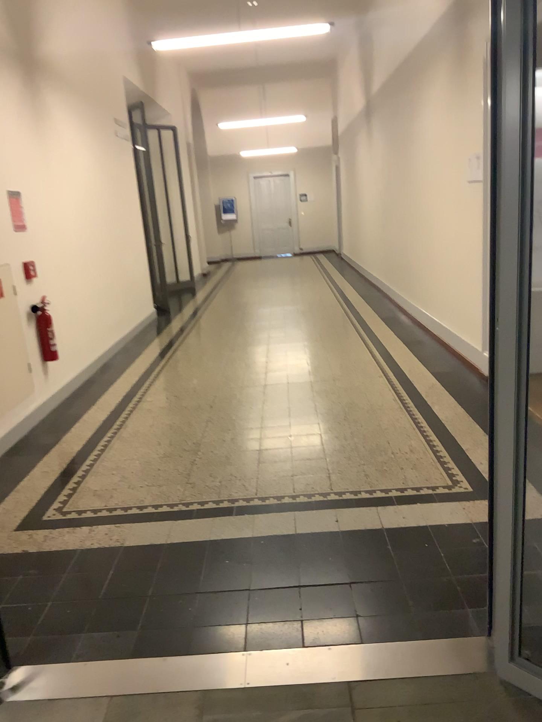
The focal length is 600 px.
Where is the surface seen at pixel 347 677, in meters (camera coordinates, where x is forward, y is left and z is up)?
(1.91, -0.25, -1.03)

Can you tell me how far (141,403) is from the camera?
4.86 meters

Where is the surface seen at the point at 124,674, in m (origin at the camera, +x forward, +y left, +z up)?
(1.99, 0.48, -1.06)

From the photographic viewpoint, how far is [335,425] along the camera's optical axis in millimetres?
4094

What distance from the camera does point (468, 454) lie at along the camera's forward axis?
3.48 metres

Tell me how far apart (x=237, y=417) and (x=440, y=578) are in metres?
2.23

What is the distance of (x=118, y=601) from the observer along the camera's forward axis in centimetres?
239

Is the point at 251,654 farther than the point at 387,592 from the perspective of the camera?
No

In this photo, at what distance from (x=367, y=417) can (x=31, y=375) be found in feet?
8.40

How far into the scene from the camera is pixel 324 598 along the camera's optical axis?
2.31 m

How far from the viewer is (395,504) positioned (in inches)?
117

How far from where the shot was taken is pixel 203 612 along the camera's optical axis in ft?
7.48

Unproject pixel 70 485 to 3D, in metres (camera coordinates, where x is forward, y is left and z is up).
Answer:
(3.48, 1.16, -0.77)

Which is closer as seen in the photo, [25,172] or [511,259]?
[511,259]

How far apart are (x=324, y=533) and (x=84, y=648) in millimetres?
1140

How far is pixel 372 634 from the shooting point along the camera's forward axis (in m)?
2.08

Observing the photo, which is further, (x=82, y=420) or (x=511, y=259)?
(x=82, y=420)

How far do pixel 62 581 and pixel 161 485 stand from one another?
90cm

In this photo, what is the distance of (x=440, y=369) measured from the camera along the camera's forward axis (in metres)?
4.98

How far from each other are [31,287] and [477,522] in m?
3.65

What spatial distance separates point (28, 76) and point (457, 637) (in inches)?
193

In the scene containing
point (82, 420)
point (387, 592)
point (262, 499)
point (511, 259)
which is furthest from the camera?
point (82, 420)

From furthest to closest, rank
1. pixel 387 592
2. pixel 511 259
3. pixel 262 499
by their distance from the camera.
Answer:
pixel 262 499, pixel 387 592, pixel 511 259
